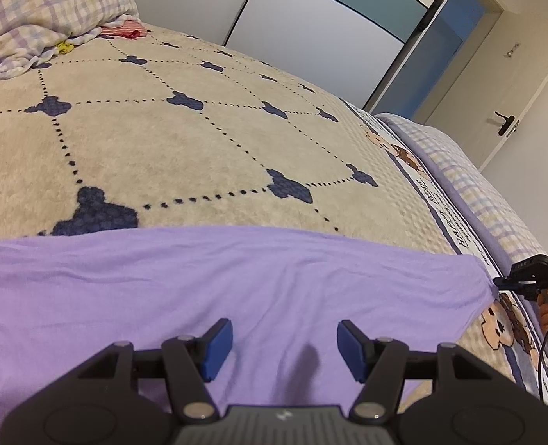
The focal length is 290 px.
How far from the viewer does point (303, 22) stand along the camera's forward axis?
4.222 feet

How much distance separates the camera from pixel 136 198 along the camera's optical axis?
21.0cm

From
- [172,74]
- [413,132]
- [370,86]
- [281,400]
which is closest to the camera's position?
[281,400]

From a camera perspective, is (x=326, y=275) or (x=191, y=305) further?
(x=326, y=275)

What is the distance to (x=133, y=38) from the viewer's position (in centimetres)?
64.1

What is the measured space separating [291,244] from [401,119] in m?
1.191

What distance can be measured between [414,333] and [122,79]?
0.529 metres

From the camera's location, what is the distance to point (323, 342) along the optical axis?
0.182 metres

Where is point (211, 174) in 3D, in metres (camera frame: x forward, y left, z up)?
(0.280, 0.061, 0.048)

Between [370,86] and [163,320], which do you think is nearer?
[163,320]

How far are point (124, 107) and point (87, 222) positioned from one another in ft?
0.716

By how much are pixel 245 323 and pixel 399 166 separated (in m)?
0.660

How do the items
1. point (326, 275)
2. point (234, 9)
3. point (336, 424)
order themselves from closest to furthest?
point (336, 424) < point (326, 275) < point (234, 9)

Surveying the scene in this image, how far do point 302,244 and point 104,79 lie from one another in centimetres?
40.7

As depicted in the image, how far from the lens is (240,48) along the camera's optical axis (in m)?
1.369

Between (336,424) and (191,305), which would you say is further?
(191,305)

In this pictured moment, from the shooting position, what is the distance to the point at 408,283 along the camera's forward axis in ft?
0.941

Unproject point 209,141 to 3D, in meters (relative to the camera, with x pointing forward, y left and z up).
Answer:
(0.333, 0.077, 0.097)

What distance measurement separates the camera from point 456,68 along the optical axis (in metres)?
1.977

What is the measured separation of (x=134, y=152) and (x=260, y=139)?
0.647 feet

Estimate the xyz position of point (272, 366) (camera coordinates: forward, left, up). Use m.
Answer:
(0.153, 0.001, -0.082)

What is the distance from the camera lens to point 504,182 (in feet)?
4.972

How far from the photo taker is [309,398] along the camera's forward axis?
0.145 metres
